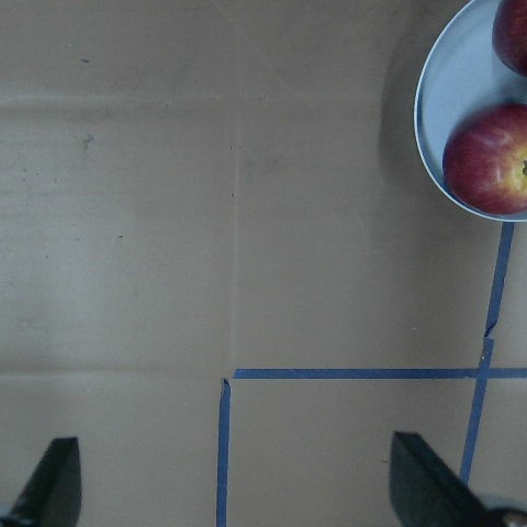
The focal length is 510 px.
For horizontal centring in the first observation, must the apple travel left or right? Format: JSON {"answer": "left"}
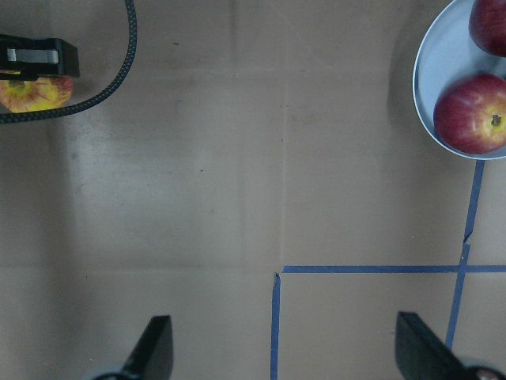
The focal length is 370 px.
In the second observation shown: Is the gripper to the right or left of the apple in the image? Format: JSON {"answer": "left"}
